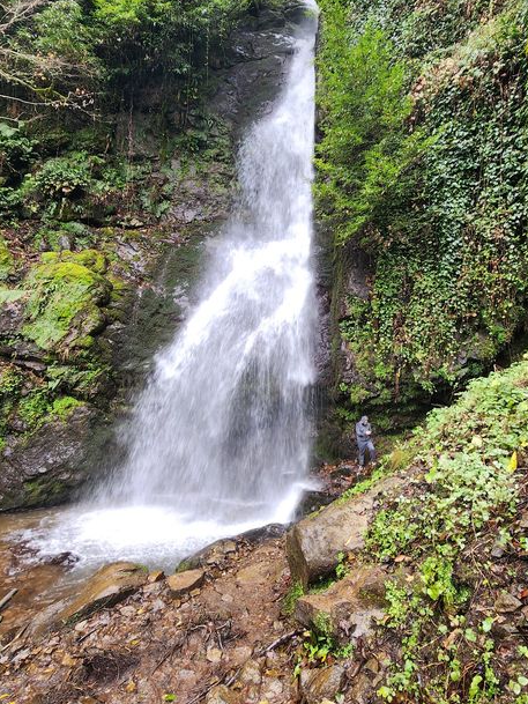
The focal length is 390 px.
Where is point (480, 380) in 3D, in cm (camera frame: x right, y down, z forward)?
(281, 37, 488)

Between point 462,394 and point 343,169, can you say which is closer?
point 462,394

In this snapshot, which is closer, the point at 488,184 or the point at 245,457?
the point at 488,184

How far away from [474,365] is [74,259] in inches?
358

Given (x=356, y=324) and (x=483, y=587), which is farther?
(x=356, y=324)

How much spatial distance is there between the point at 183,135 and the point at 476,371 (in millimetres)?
12299

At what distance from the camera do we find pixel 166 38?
12.5 m

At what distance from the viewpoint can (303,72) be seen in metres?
14.5

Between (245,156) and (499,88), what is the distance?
9.05 metres

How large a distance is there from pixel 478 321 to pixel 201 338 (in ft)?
20.0

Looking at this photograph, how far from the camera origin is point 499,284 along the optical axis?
19.5 ft

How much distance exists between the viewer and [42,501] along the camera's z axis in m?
7.61

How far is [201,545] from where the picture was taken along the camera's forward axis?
6.23 meters

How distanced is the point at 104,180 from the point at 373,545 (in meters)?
12.4

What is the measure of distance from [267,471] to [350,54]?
311 inches

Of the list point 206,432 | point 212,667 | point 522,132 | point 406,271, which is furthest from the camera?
point 206,432

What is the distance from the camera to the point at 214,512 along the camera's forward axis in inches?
287

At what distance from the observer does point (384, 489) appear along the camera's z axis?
3.83 m

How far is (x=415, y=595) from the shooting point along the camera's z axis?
2.52 m

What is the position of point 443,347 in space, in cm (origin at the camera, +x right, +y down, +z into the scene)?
(310, -8, 654)

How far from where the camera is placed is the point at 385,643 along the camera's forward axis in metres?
2.48

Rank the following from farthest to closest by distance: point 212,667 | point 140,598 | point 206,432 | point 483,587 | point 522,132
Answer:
point 206,432 > point 522,132 > point 140,598 > point 212,667 > point 483,587

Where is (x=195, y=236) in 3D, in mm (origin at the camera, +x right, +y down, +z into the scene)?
(-2046, -3543, 12108)
